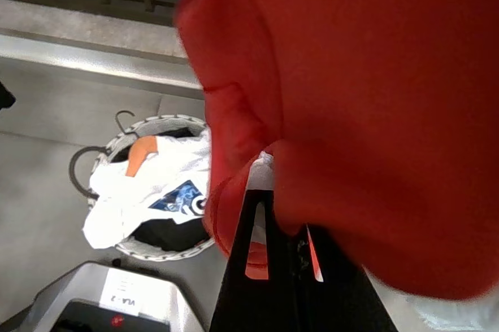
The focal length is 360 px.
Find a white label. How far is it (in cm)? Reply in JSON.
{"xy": [121, 298], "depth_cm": 85.4}
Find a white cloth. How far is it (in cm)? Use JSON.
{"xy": [164, 193], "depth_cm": 80.5}
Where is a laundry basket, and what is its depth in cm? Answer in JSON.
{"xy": [156, 125], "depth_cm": 85.6}
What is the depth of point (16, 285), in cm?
106.8
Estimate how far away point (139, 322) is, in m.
0.837
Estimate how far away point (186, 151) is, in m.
0.824
